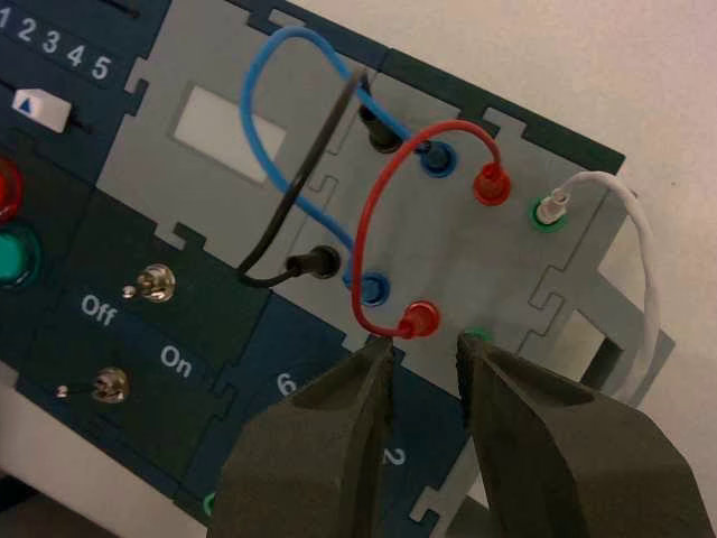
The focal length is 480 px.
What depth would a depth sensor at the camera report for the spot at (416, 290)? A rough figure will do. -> 19 cm
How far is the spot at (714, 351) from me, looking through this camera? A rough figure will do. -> 23 cm
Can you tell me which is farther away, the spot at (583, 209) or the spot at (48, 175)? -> the spot at (48, 175)
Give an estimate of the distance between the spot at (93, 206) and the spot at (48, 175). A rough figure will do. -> 3 cm
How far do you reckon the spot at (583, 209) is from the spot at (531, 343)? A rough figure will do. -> 5 cm
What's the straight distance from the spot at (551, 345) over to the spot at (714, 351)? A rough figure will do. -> 12 cm
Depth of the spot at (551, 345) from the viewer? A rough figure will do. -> 18 cm
